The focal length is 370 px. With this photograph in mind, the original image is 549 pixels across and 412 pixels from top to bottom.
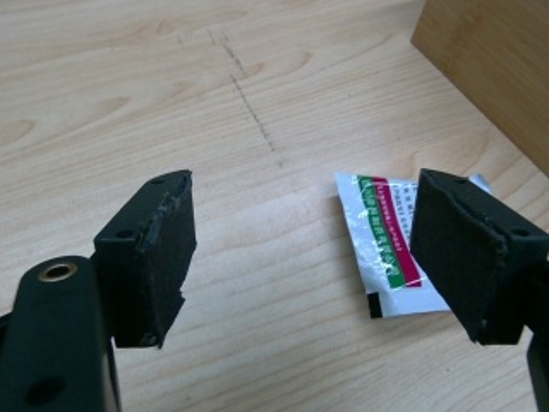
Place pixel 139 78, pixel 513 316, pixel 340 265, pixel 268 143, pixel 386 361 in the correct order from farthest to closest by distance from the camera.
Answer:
pixel 139 78
pixel 268 143
pixel 340 265
pixel 386 361
pixel 513 316

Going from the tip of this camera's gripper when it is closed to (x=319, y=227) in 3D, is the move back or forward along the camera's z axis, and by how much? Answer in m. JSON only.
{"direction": "forward", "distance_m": 0.063}

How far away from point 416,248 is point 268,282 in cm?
8.2

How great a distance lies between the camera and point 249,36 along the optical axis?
248 millimetres

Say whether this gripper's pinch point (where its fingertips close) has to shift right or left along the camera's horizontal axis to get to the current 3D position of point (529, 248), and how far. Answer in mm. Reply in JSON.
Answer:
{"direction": "right", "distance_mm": 29}

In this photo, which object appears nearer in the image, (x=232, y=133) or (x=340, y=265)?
(x=340, y=265)

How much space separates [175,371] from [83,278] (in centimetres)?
8.5

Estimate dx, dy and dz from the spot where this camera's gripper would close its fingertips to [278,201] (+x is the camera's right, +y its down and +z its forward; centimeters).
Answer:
(-0.9, -0.4, 7.0)

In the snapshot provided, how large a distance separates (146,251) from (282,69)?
0.185 meters

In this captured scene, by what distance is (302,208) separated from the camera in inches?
7.08

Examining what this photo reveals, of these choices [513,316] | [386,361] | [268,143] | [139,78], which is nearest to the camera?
[513,316]

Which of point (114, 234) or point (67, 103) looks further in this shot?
point (67, 103)

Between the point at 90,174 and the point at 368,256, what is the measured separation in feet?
0.454

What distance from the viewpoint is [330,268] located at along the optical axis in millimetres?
165

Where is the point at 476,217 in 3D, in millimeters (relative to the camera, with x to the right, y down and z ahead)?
(37, 2, 68)

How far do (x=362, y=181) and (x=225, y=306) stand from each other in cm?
8.4

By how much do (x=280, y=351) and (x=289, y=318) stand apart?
0.013 m

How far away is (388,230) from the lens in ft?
0.530

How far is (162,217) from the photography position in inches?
3.29

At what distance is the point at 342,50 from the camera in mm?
245

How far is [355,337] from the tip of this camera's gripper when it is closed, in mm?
67

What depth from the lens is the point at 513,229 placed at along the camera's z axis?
6.1 centimetres

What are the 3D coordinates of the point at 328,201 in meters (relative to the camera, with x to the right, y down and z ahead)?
(0.026, -0.002, 0.182)

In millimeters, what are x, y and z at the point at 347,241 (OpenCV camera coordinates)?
(34, 16, 172)

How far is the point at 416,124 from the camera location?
0.694 feet

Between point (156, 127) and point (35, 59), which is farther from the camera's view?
point (35, 59)

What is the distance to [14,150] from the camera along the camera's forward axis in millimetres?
191
